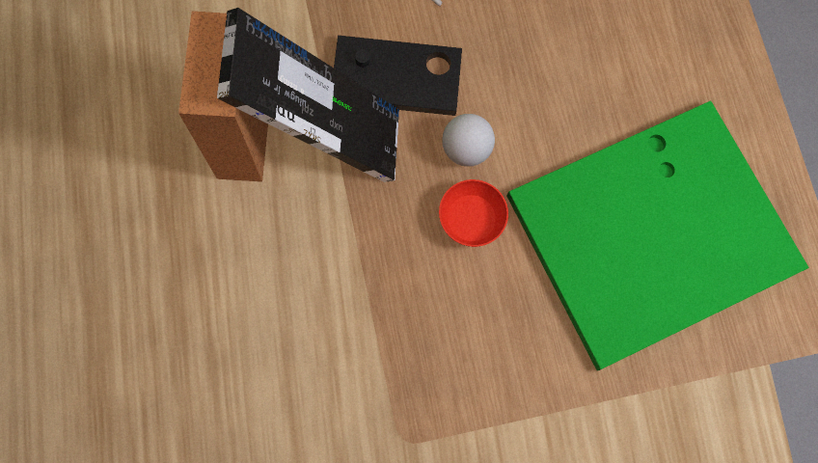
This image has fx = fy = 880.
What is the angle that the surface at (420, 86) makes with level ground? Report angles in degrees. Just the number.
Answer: 0
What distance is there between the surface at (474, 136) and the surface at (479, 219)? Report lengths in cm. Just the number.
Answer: 7
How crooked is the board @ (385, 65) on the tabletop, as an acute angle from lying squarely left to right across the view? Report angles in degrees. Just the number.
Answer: 6
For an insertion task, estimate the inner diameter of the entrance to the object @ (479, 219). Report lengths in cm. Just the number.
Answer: 6
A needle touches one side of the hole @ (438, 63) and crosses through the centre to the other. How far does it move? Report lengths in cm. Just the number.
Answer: 2
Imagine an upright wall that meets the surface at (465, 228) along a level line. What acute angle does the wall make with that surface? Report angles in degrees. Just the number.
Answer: 90
